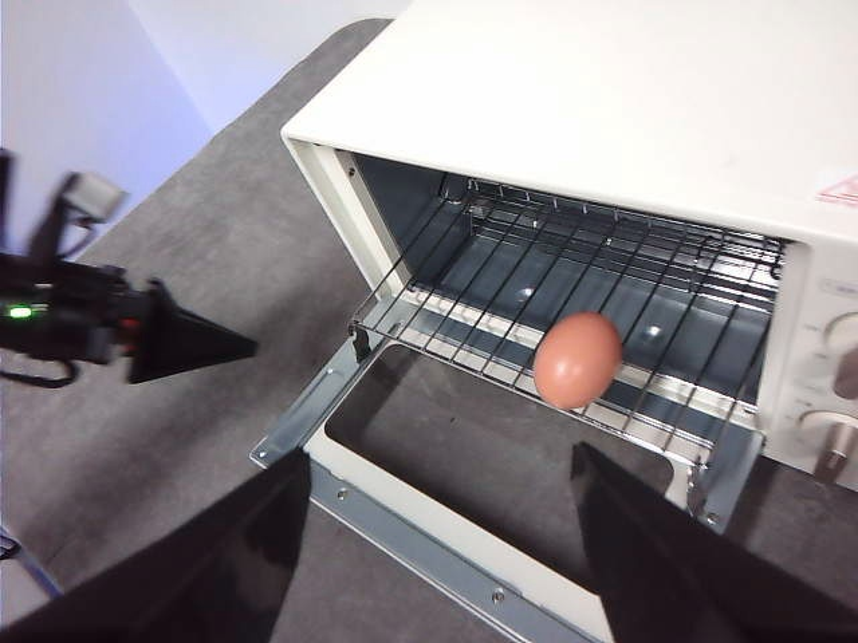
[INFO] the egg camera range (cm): 34.2
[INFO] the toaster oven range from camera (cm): 28.0
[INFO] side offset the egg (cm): right 7.9
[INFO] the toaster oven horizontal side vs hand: right
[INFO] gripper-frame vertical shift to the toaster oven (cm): up 3.7
